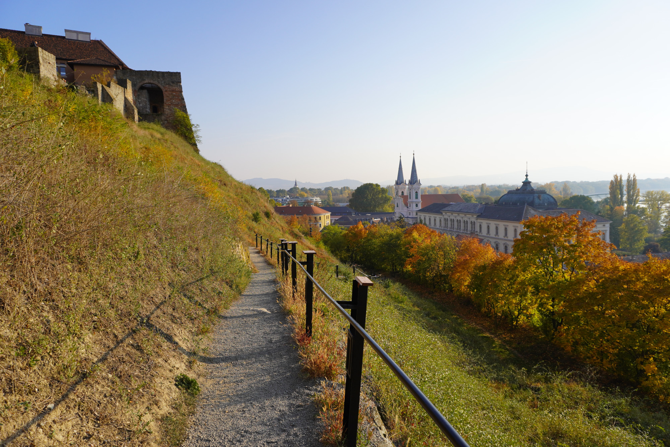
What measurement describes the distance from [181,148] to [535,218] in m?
20.8

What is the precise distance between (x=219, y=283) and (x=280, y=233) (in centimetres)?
1643

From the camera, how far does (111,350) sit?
3383 mm

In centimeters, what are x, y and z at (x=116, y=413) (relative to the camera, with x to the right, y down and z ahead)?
(-178, 154, 283)

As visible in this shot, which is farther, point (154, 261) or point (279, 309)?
point (279, 309)

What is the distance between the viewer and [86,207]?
167 inches

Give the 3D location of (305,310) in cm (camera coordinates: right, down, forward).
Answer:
(-51, 148, 594)

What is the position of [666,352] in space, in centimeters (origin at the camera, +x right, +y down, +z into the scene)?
(1186, 461, 1249)

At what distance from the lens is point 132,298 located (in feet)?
14.0

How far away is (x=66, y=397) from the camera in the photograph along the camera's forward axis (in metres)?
2.64

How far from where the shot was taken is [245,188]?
1101 inches

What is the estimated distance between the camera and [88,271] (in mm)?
3771

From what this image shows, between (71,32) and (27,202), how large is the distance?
27.1 meters

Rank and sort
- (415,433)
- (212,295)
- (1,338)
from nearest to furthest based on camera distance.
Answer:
1. (1,338)
2. (415,433)
3. (212,295)

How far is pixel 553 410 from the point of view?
895cm

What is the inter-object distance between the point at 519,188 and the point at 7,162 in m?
73.9

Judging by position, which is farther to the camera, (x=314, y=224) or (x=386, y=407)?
(x=314, y=224)

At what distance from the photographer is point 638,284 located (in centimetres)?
1370

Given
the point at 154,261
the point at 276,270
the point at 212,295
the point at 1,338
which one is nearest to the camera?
the point at 1,338

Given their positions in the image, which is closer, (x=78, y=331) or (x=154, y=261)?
(x=78, y=331)

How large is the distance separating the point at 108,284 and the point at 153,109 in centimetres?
2420

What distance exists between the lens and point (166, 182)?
25.5 feet

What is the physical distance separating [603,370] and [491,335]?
217 inches
